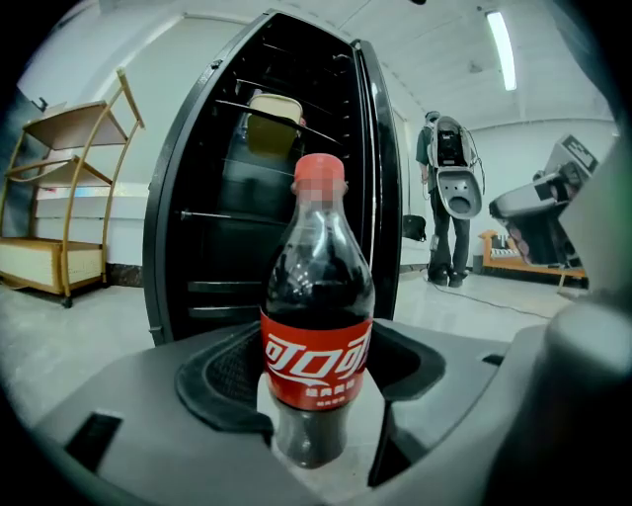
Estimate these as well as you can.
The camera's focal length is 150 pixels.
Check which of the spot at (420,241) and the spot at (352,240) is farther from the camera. spot at (420,241)
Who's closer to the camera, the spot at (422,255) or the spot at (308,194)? spot at (308,194)
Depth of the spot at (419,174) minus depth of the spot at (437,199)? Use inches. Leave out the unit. 38.9
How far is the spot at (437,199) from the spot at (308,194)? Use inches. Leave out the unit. 54.6
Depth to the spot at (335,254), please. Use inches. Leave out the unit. 2.6
